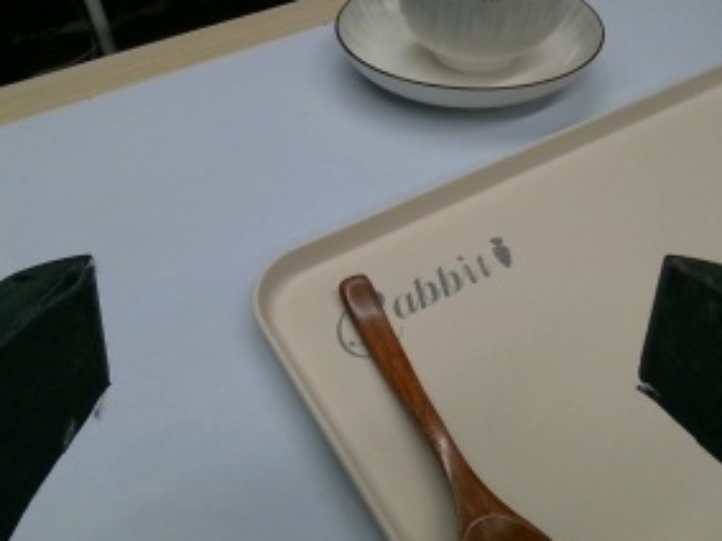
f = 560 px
Would you say the spot at pixel (241,85) or the spot at pixel (44,514) is farther from the camera? In terms of distance to the camera, between the spot at pixel (241,85) and the spot at pixel (44,514) the larger belongs to the spot at pixel (241,85).
How far is the spot at pixel (537,419) from me, looking through this camera? The image puts the spot at pixel (537,419) at a depth of 22.0 cm.
Which of the spot at pixel (332,49) and the spot at pixel (302,396) is at the greater distance from the camera? Comparing the spot at pixel (302,396) and the spot at pixel (332,49), the more distant object is the spot at pixel (332,49).
What's the straight distance from the spot at pixel (44,514) over to the spot at pixel (302,396)? The spot at pixel (44,514) and the spot at pixel (302,396) are 10.2 cm apart.
